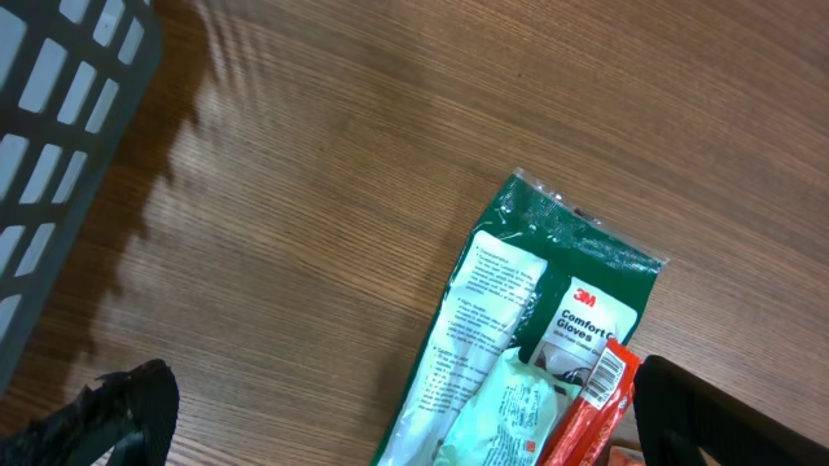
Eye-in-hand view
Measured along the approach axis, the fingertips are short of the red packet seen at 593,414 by 0.097 m.
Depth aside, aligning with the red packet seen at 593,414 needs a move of 0.102 m to the right and 0.124 m down.
